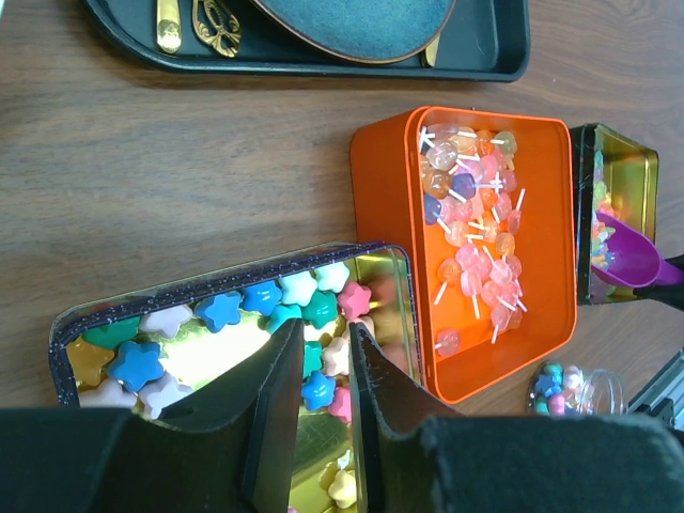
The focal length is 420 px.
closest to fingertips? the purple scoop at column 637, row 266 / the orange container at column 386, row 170 the orange container
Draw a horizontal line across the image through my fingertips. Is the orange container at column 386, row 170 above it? yes
